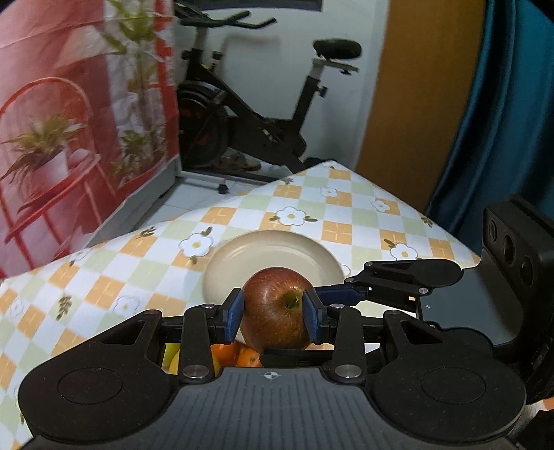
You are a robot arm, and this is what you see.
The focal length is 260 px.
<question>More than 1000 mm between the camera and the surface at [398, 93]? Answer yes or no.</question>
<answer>no</answer>
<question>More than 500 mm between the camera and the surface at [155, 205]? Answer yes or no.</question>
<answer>yes</answer>
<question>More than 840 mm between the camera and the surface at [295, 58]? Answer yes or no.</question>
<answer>yes</answer>
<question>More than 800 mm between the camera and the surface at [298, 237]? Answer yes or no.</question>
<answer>no</answer>
